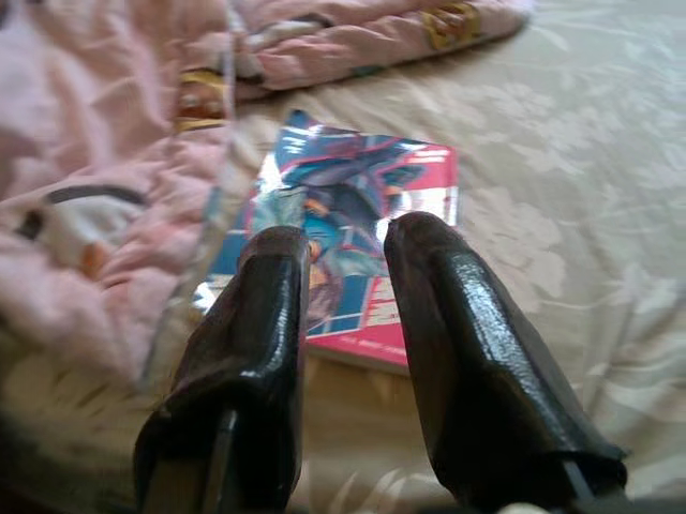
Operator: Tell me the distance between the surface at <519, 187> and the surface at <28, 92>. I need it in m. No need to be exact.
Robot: 0.37m
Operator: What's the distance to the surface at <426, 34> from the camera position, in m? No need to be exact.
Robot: 0.46m
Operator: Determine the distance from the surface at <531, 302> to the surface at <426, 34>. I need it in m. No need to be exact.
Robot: 0.33m
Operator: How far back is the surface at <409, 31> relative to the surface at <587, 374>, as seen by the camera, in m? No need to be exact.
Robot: 0.22m
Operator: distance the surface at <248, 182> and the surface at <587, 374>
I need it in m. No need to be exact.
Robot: 0.26m
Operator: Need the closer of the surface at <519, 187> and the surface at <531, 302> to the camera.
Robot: The surface at <531, 302>
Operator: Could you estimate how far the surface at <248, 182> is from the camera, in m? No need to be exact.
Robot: 0.34m
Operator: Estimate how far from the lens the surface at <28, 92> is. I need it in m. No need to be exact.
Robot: 0.30m
